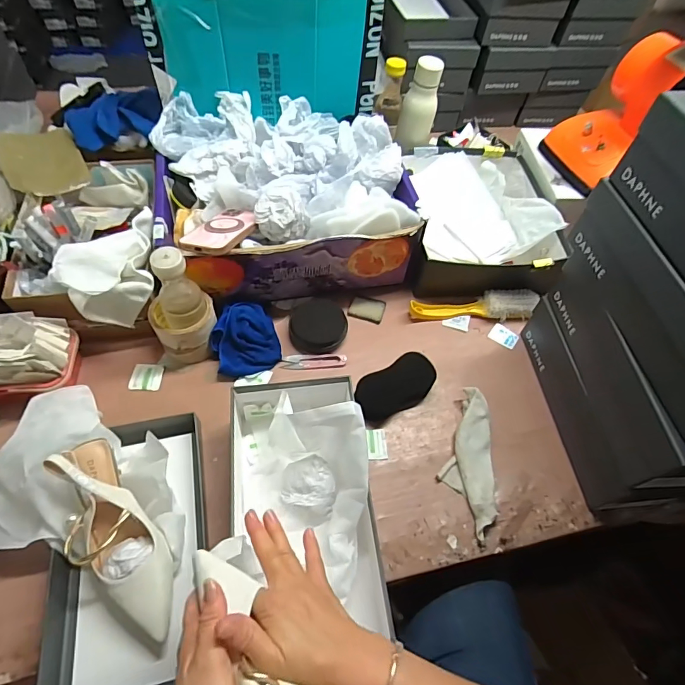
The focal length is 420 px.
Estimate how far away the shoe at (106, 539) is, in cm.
47.2
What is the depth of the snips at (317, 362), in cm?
67.8
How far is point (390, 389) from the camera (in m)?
0.624
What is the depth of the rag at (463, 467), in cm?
59.1
